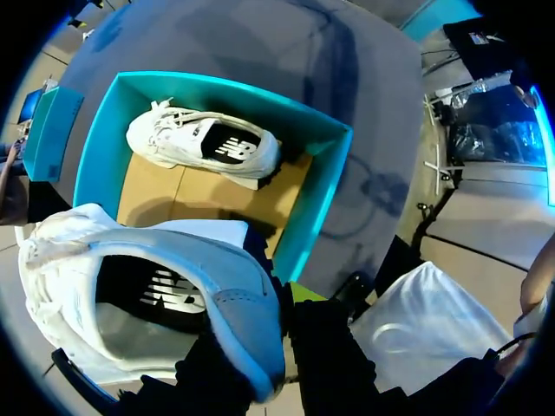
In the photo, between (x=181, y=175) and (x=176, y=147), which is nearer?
(x=176, y=147)

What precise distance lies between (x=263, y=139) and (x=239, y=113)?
0.094 metres

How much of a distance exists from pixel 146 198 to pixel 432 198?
6.024 ft

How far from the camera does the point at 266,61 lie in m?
0.289

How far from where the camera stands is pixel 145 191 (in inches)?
11.74

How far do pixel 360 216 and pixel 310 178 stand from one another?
142 mm

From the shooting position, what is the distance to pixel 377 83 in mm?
307

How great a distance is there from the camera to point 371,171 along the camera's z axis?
328 millimetres

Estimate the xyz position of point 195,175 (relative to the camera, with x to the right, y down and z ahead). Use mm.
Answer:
(-145, -66, 304)

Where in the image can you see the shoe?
(131,295)

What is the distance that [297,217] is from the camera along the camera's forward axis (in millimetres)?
271

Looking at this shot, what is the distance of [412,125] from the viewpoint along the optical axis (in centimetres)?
32.3

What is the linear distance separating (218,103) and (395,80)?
44.4 cm

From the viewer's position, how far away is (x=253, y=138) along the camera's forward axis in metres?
0.258

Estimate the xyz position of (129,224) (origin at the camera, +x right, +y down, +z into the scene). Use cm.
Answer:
(-31.4, 2.5, 30.1)

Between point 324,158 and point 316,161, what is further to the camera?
point 316,161

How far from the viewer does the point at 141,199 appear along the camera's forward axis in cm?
29.9

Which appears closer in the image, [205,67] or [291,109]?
[291,109]
